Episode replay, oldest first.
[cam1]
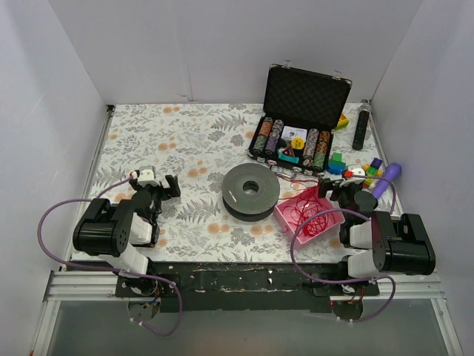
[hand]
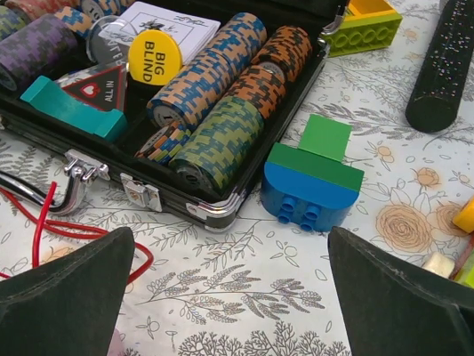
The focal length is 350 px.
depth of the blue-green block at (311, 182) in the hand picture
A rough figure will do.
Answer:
~23 centimetres
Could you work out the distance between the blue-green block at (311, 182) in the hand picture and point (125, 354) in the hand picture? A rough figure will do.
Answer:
~15 centimetres
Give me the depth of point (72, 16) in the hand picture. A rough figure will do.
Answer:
~31 centimetres
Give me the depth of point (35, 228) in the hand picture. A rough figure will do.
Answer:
~23 centimetres
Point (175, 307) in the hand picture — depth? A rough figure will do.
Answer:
~20 centimetres
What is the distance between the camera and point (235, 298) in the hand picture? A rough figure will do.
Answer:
~21 centimetres
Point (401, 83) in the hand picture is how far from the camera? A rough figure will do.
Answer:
~34 centimetres
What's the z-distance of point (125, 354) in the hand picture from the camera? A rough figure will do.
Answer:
~19 centimetres
